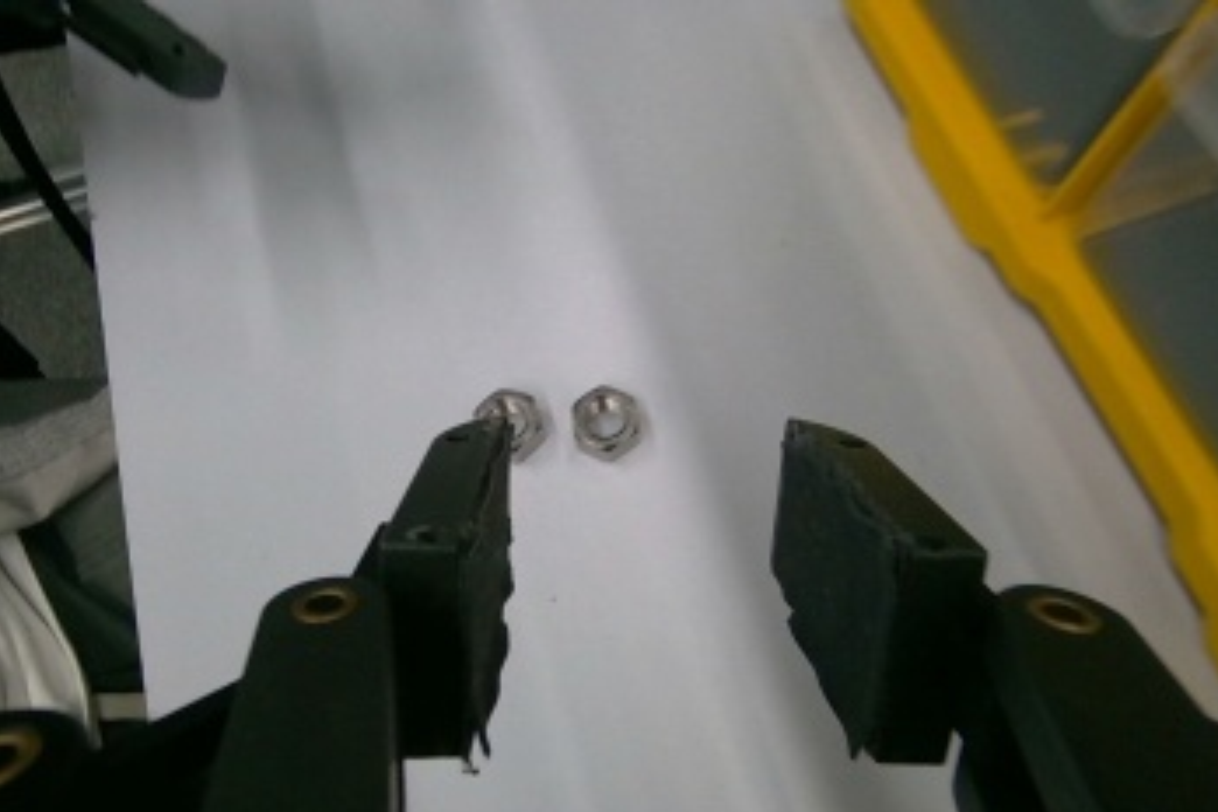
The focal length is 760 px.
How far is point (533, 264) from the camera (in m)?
0.284
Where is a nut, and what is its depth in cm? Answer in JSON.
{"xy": [610, 414], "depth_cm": 25.8}
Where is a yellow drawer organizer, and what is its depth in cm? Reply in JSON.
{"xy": [1149, 243], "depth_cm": 21.5}
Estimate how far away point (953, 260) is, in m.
0.268
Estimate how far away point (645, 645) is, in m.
0.231
